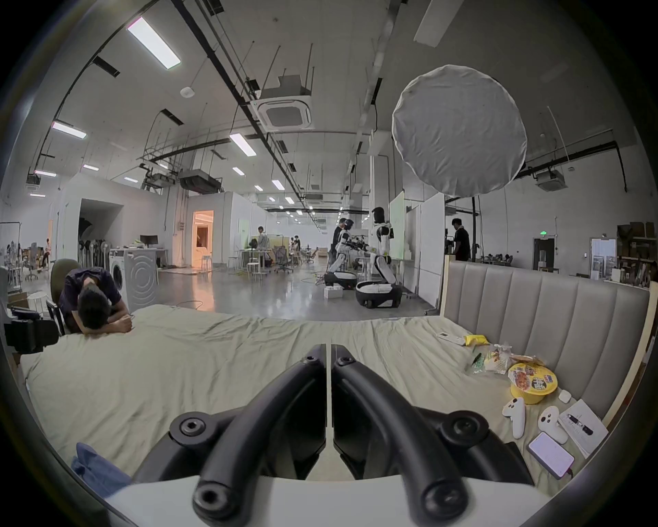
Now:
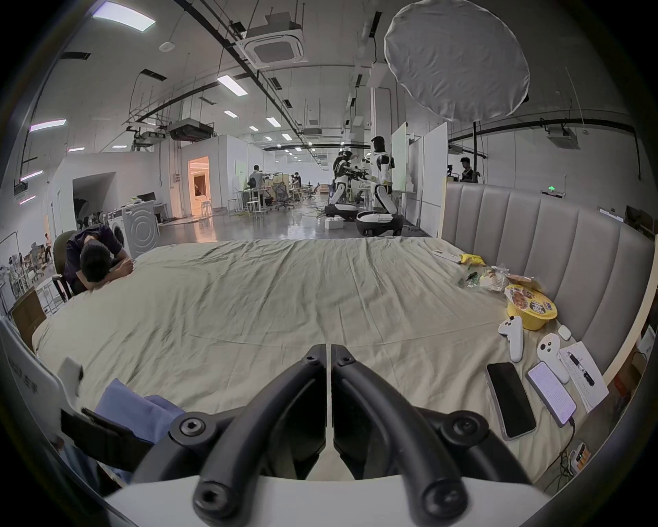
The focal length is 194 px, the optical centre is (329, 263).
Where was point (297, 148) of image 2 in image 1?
[298, 211]
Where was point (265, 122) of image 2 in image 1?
[270, 184]
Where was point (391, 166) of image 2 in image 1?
[390, 236]
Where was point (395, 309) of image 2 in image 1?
hidden
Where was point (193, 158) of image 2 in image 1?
[199, 209]
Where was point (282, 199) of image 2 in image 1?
[282, 263]
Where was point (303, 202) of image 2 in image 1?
[302, 266]
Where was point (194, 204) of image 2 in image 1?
[195, 255]
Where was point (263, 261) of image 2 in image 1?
[270, 348]
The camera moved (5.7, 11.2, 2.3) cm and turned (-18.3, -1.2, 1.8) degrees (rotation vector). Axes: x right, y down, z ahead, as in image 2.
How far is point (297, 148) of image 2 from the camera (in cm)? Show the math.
Match in image 1: (298, 211)
Lens distortion: too large to triangulate
Depth by eye ≈ 630.3 cm
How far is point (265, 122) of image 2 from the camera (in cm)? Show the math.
Match in image 1: (270, 184)
Lens distortion: too large to triangulate
Depth by eye ≈ 588.1 cm
